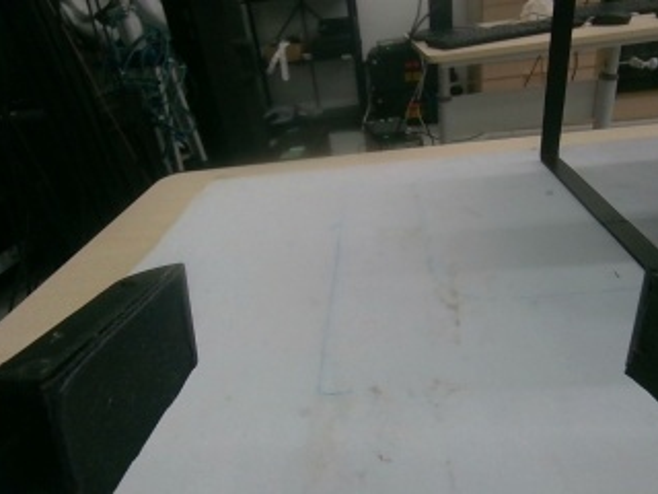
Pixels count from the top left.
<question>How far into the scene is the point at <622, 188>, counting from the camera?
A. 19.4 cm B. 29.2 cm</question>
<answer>B.</answer>
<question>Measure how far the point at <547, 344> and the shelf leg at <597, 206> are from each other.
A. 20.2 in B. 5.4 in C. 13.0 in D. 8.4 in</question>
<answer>B.</answer>
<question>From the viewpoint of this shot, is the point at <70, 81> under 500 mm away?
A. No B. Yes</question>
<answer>A.</answer>
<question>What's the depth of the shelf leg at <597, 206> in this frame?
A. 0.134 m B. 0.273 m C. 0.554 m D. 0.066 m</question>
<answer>B.</answer>
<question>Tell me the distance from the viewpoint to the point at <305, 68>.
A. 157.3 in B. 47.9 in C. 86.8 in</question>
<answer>C.</answer>
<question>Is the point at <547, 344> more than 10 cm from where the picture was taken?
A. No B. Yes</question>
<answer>B.</answer>
